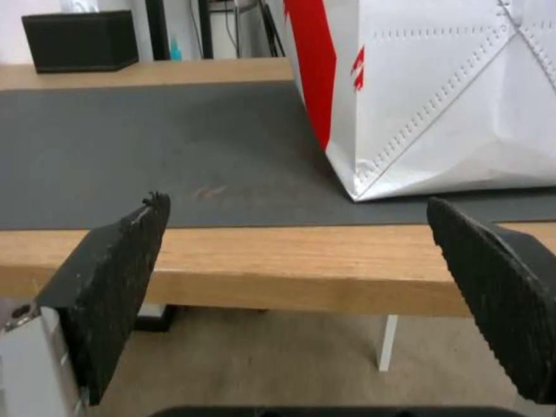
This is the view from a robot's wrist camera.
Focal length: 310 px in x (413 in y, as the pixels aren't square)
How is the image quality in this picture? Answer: The scene is evenly lit, but the picture is a bit soft and low in detail.
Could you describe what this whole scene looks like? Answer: A light wooden table with a dark grey mat on top fills the middle of the view, and a white bag-like object with red markings sits at the right of the mat. A black box-shaped object stands at the back left, with some cables behind the table. Two dark gripper fingers reach in from the left and right, and a beige floor shows below the table.
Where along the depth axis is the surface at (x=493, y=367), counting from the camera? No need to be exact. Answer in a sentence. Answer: Seen from the camera, the surface at (x=493, y=367) lies at a depth of 42 inches.
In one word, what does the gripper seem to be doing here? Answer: Approaching
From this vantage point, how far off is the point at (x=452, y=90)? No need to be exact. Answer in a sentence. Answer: In this image, the depth of the point at (x=452, y=90) is roughly 9 inches.
